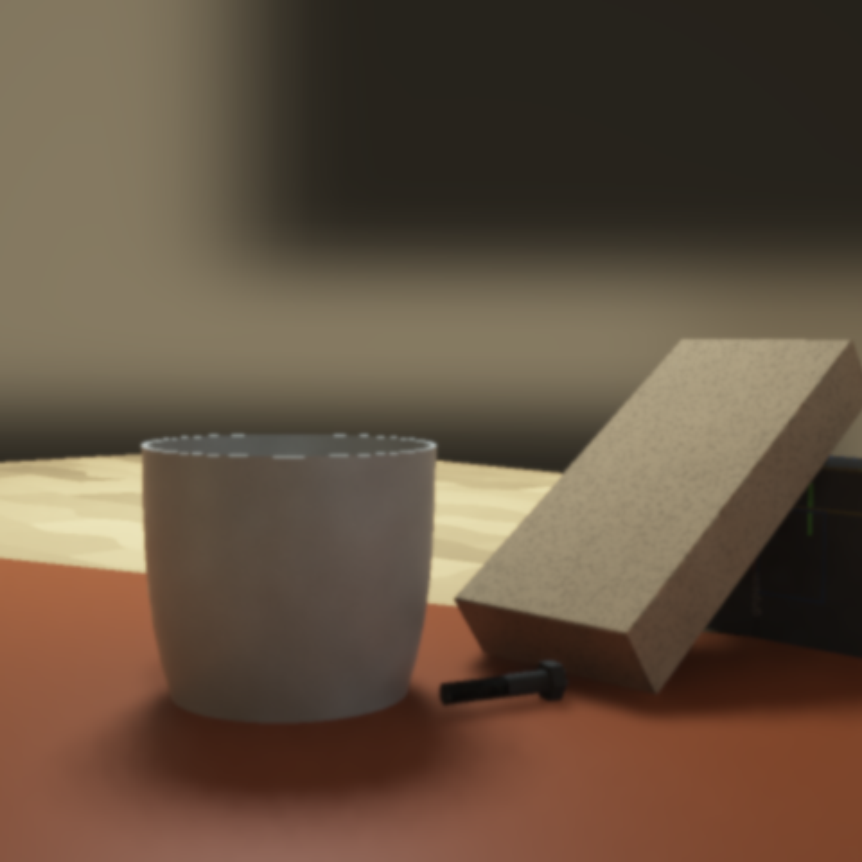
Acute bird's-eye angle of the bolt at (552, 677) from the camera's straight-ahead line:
64°
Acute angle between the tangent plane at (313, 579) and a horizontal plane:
86°
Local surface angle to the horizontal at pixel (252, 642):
82°
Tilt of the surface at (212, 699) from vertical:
15°
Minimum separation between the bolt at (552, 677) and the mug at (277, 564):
1.1 cm
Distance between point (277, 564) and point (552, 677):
8.0 cm
